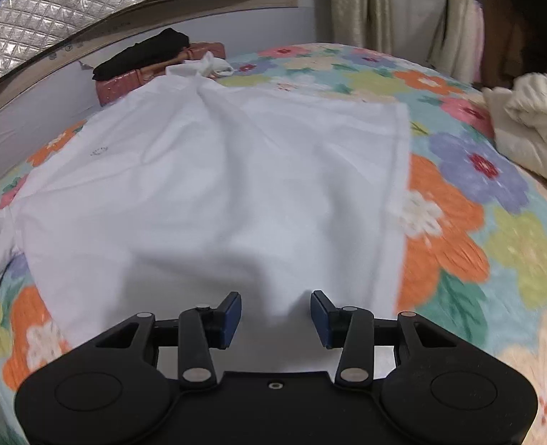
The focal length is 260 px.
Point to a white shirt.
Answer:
[213,189]

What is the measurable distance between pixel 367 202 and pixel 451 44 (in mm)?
931

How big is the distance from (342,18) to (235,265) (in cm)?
125.4

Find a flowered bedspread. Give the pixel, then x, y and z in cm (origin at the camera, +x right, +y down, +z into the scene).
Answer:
[455,218], at (16.8, -0.6, 20.5)

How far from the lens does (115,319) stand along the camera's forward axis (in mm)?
166

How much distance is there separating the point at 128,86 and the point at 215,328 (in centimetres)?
78.7

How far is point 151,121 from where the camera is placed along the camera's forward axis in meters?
0.41

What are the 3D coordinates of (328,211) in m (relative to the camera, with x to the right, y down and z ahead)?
(0.046, -0.009, 0.217)

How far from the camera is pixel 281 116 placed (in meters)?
0.35

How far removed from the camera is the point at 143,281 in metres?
0.19

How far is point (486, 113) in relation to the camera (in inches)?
14.65

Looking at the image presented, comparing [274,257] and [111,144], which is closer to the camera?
[274,257]

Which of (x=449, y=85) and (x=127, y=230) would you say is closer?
(x=127, y=230)

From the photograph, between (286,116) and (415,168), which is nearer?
(415,168)

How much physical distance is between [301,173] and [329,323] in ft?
0.58

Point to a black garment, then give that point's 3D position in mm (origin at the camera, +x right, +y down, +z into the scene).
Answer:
(141, 59), at (-383, -481, 603)

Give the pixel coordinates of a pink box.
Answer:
(147, 77)

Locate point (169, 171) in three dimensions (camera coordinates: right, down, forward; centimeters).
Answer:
(-11.6, -5.7, 27.9)

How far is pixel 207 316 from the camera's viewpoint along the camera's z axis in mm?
98

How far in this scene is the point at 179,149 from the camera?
310mm

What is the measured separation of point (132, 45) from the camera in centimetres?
75.0
